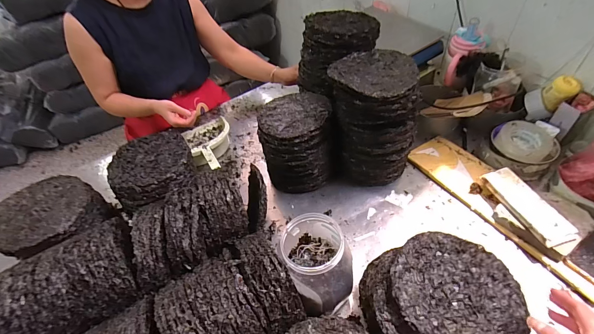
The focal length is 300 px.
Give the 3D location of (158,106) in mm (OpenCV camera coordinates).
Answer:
(-426, -185, 915)

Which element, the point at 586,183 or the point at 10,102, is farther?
the point at 10,102

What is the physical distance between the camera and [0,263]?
0.80 metres

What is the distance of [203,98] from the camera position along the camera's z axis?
1.12m

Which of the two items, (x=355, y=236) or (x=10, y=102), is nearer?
(x=355, y=236)

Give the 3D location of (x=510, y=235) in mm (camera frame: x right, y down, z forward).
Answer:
(488, 156, 680)

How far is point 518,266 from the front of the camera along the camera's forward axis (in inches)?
26.14

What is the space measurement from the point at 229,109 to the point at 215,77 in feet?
3.39

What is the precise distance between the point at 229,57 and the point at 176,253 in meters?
0.76

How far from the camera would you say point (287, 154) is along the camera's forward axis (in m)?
0.73

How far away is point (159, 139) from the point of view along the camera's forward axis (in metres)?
0.78

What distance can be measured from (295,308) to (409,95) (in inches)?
18.77

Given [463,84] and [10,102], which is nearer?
[463,84]

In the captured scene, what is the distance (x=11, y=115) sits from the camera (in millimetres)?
1834

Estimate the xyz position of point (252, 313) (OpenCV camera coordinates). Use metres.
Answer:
(-0.069, 0.227, 0.464)

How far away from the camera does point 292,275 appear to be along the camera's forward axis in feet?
1.79

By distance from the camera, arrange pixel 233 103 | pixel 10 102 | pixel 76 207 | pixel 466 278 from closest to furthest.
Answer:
1. pixel 466 278
2. pixel 76 207
3. pixel 233 103
4. pixel 10 102

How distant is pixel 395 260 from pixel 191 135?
0.81 m

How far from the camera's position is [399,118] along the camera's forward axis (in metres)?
0.66

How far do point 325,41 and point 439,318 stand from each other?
0.64m

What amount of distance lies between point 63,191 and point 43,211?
56mm

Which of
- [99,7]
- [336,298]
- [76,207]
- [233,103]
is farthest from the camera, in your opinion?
[233,103]

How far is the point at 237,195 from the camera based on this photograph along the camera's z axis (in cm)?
62.6
